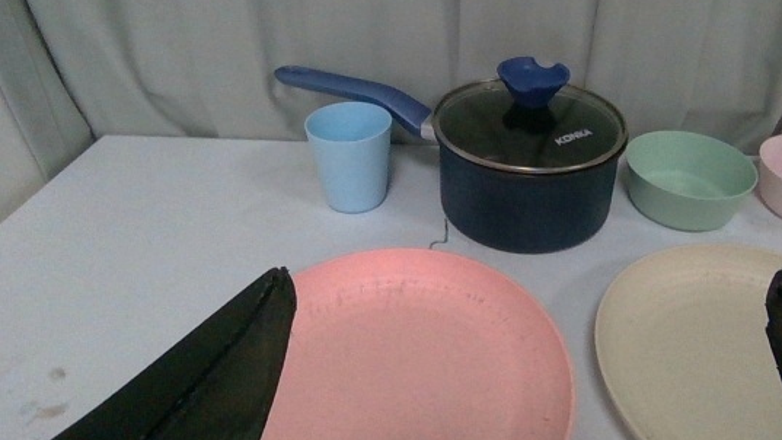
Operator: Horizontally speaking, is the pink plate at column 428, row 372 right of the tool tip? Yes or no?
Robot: No
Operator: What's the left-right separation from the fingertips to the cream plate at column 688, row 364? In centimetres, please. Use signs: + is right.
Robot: 14.4
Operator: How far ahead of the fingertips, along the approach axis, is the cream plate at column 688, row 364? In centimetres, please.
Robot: 19.2
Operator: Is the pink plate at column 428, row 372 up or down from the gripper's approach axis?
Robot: down
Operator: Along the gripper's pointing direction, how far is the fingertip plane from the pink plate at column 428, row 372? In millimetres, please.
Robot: 187
